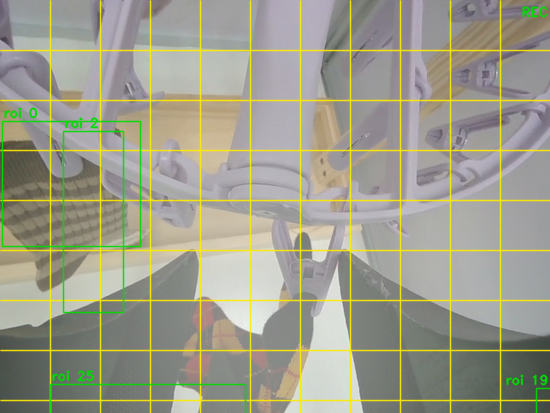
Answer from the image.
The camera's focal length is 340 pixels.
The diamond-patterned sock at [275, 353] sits 58 mm from the gripper's fingertips.
